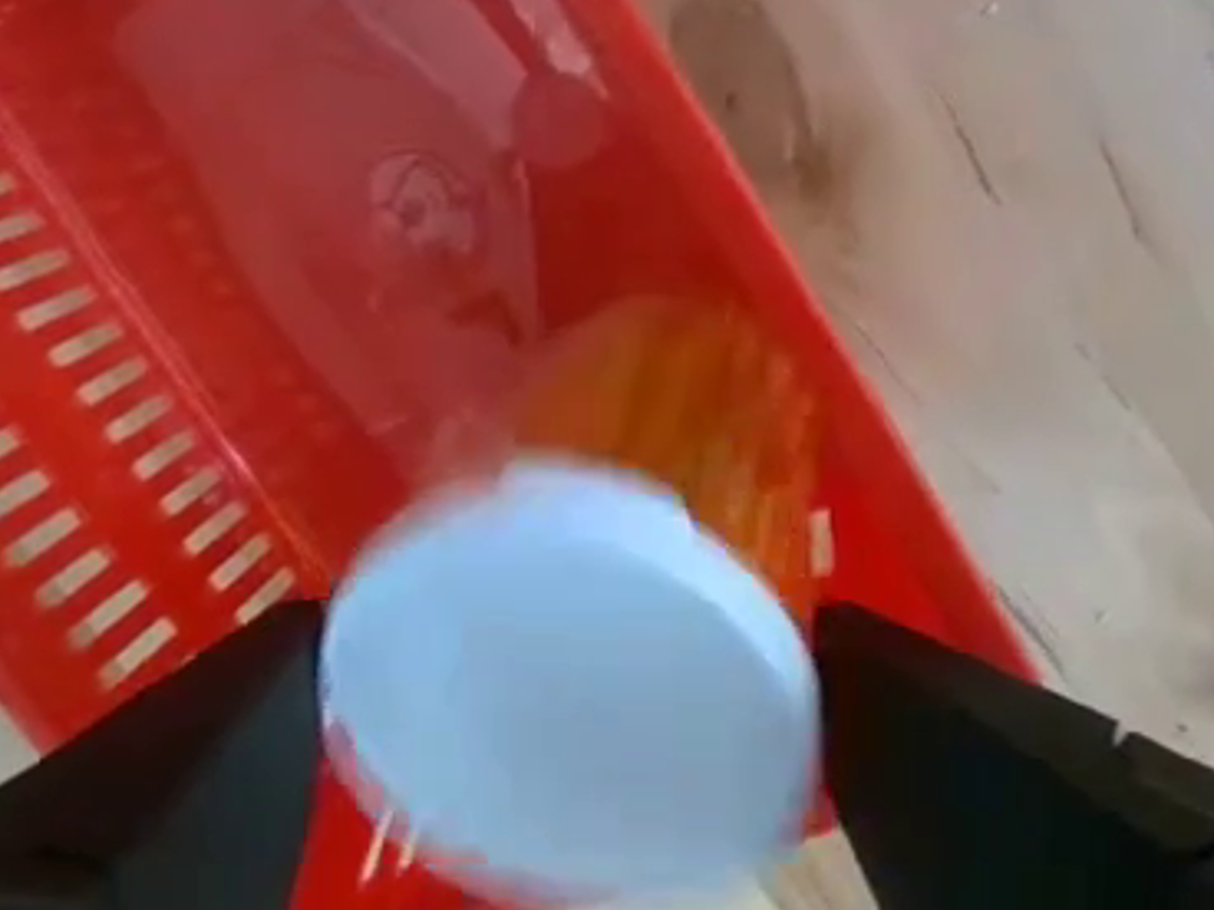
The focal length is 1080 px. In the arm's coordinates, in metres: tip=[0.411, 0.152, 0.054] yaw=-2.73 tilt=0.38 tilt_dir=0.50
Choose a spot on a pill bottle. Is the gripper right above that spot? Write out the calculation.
Pill bottle: at (569, 680)
Where the gripper would land: (583, 640)
Offset right in the image ~ 0.002 m
Offset up in the image ~ 0.005 m (measured in the arm's xy plane; from this camera angle, the point appears below the landing spot)
Image right, in the arm's axes = (cos(yaw), sin(yaw)) = (cos(-2.73), sin(-2.73)) = (-0.916, -0.400)
Image up, in the arm's axes = (-sin(yaw), cos(yaw)) = (0.400, -0.916)
Move = offset right * image right + offset up * image up = 0.002 * (-0.916, -0.400) + 0.005 * (0.400, -0.916) = (0.000, -0.005) m
Target = tip + move = (0.411, 0.152) + (0.000, -0.005) = (0.411, 0.147) m
Length of the move = sqrt(0.000**2 + (-0.005)**2) = 0.005 m
Lined up (within 0.02 m)? 0.005 < 0.02, so yes
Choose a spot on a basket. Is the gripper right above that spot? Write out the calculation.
Basket: at (1, 357)
Where the gripper would land: (583, 640)
Offset right in the image ~ -0.095 m
Offset up in the image ~ 0.013 m
Image right, in the arm's axes = (cos(yaw), sin(yaw)) = (cos(-2.73), sin(-2.73)) = (-0.916, -0.400)
Image up, in the arm's axes = (-sin(yaw), cos(yaw)) = (0.400, -0.916)
Move = offset right * image right + offset up * image up = -0.095 * (-0.916, -0.400) + 0.013 * (0.400, -0.916) = (0.092, 0.026) m
Target = tip + move = (0.411, 0.152) + (0.092, 0.026) = (0.503, 0.178) m
Length of the move = sqrt(0.092**2 + 0.026**2) = 0.096 m
Lined up (within 0.02 m)? 0.096 >= 0.02, so no
